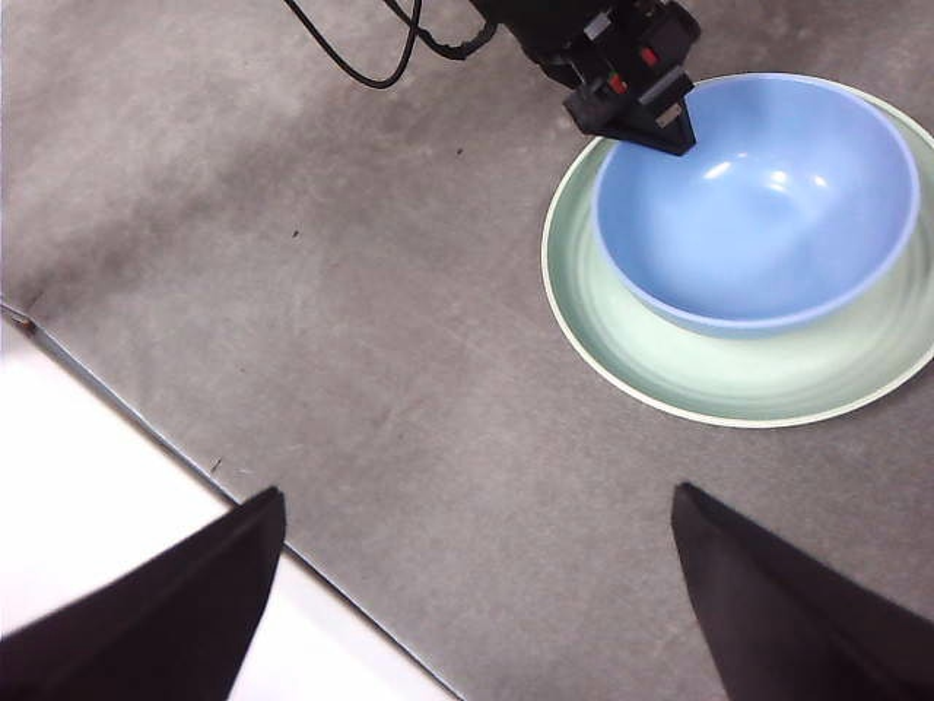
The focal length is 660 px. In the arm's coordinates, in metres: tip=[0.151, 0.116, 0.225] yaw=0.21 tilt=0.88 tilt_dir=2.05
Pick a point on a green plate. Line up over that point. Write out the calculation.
Green plate: pixel (822, 371)
Spot straight below the gripper: (619, 612)
Error right in the image ≈ 0.105 m
Error up in the image ≈ 0.103 m
Image right, in the arm's axes = (cos(yaw), sin(yaw)) = (cos(0.21), sin(0.21)) = (0.978, 0.208)
Image up, in the arm's axes = (-sin(yaw), cos(yaw)) = (-0.208, 0.978)
Move = error right * image right + error up * image up = 0.105 * (0.978, 0.208) + 0.103 * (-0.208, 0.978) = (0.081, 0.123) m
Goal = tip + move = (0.151, 0.116) + (0.081, 0.123) = (0.232, 0.239) m
Distance to move = sqrt(0.081^2 + 0.123^2) = 0.147 m
Lined up to begin with (within 0.02 m)? 0.147 >= 0.02, so no
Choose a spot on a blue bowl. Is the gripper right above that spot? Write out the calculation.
Blue bowl: pixel (750, 234)
Spot straight below the gripper: (619, 612)
Error right in the image ≈ 0.087 m
Error up in the image ≈ 0.185 m
Image right, in the arm's axes = (cos(yaw), sin(yaw)) = (cos(0.21), sin(0.21)) = (0.978, 0.208)
Image up, in the arm's axes = (-sin(yaw), cos(yaw)) = (-0.208, 0.978)
Move = error right * image right + error up * image up = 0.087 * (0.978, 0.208) + 0.185 * (-0.208, 0.978) = (0.047, 0.199) m
Goal = tip + move = (0.151, 0.116) + (0.047, 0.199) = (0.198, 0.315) m
Distance to move = sqrt(0.047^2 + 0.199^2) = 0.204 m
Lined up (within 0.02 m)? 0.204 >= 0.02, so no
